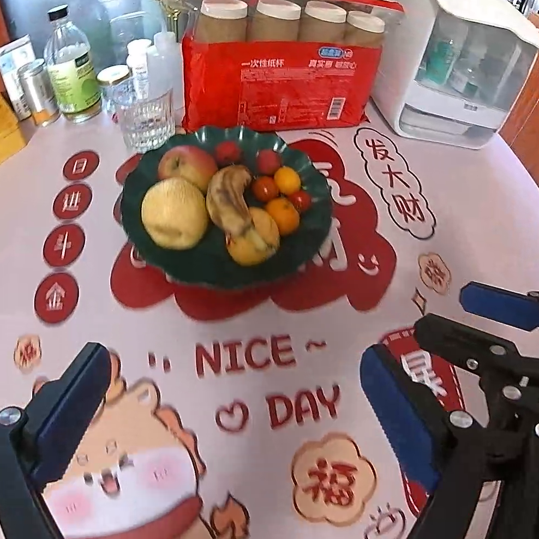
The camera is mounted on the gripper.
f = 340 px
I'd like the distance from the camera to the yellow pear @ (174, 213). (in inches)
11.7 in or so.
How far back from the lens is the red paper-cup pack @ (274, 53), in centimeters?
34.7 cm, roughly.
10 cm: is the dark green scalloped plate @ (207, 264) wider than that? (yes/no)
yes
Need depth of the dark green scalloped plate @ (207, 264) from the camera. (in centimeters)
33.5 cm.
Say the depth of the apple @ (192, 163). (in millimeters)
341 mm or so.
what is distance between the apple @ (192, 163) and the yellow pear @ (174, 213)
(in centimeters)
roughly 7.4 cm
